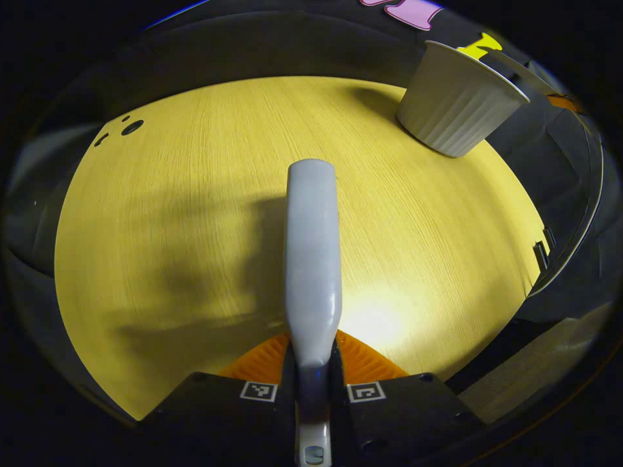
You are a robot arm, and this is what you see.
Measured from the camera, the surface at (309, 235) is 12.3 cm away.
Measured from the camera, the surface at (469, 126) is 25.0 cm away.
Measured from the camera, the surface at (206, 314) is 18.2 cm away.
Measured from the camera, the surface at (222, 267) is 20.4 cm away.
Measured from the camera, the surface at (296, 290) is 11.0 cm away.
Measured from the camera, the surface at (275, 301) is 19.9 cm away.
